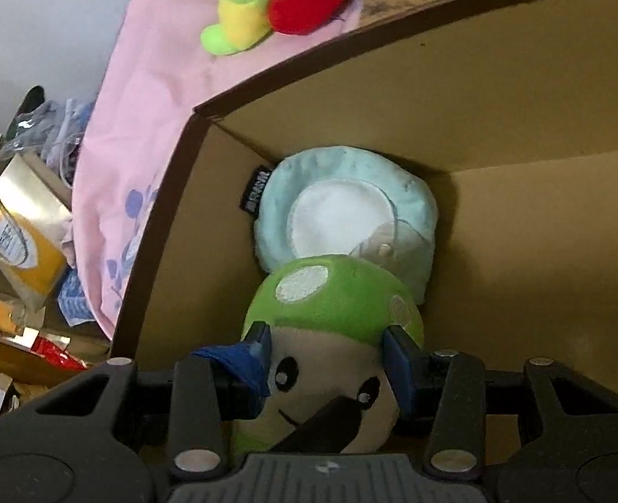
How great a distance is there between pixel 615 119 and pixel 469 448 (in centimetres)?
16.2

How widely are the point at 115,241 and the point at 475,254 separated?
44.9cm

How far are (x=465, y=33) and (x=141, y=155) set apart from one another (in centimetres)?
47.0

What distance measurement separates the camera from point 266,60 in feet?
1.430

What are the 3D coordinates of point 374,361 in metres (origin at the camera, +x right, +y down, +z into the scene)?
(0.023, 0.039, 0.150)

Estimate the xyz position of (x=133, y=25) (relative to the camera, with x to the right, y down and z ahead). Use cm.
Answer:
(-26.9, -33.6, 55.9)

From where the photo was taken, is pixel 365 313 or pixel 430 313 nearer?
pixel 365 313

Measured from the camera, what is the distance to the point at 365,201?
0.714ft

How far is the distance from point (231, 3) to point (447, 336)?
0.396 m

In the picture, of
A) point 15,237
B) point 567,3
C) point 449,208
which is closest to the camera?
point 567,3

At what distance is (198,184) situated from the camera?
8.91 inches

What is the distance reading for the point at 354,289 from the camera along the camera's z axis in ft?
0.512

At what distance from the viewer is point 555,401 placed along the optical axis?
0.072m

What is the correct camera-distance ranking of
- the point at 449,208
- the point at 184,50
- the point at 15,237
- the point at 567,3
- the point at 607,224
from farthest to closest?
the point at 15,237 > the point at 184,50 > the point at 449,208 > the point at 607,224 > the point at 567,3

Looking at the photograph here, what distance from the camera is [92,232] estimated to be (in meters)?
0.530

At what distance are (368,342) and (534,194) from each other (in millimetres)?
114

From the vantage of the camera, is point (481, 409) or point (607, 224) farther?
point (607, 224)

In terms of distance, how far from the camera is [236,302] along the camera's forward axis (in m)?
0.242

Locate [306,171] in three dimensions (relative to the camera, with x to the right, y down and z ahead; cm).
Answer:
(-0.2, -4.3, 23.1)

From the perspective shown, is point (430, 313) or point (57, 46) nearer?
point (430, 313)

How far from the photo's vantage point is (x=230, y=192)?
9.54 inches

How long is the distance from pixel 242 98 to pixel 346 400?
15.0 centimetres

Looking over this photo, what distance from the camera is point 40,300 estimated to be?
668mm
